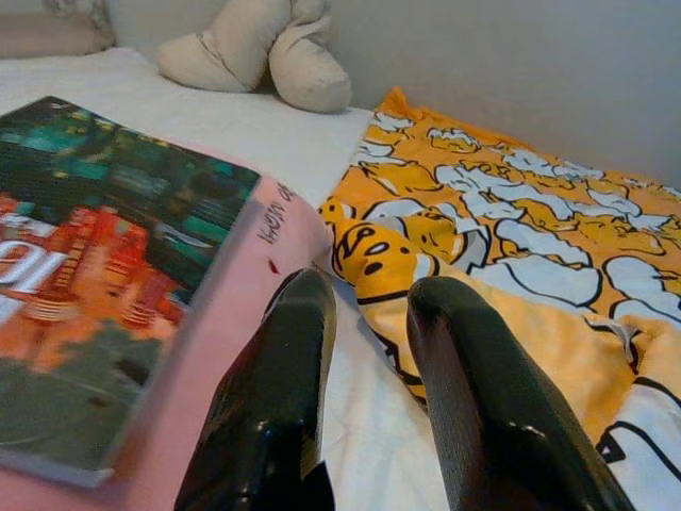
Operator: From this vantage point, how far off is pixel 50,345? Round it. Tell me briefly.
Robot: Somewhere near 16 centimetres.
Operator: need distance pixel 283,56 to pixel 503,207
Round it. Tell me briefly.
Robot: Straight line: 64 centimetres.
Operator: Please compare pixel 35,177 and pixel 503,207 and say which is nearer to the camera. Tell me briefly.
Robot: The closer one is pixel 35,177.
